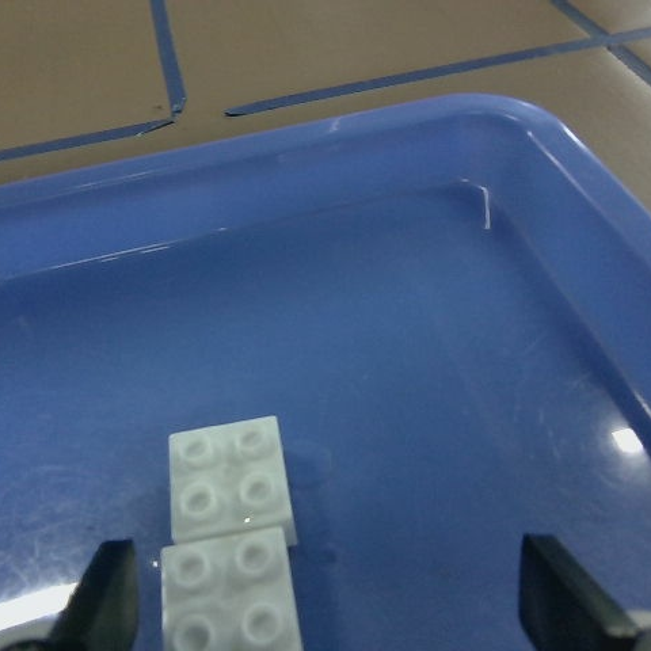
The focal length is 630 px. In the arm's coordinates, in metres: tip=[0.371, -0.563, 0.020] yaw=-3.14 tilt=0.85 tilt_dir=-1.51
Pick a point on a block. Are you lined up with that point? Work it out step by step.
Block: at (228, 480)
Spot straight below the gripper: (327, 582)
Gap right in the image ≈ -0.026 m
Gap up in the image ≈ 0.022 m
Image right, in the arm's axes = (cos(yaw), sin(yaw)) = (cos(-3.14), sin(-3.14)) = (-1.000, -0.002)
Image up, in the arm's axes = (-sin(yaw), cos(yaw)) = (0.002, -1.000)
Move = gap right · image right + gap up · image up = -0.026 · (-1.000, -0.002) + 0.022 · (0.002, -1.000) = (0.026, -0.022) m
Target = tip + move = (0.371, -0.563) + (0.026, -0.022) = (0.397, -0.585) m
Length of the move = √(0.026² + (-0.022)²) = 0.034 m
Lined up (within 0.02 m)? 0.034 ≥ 0.02, so no
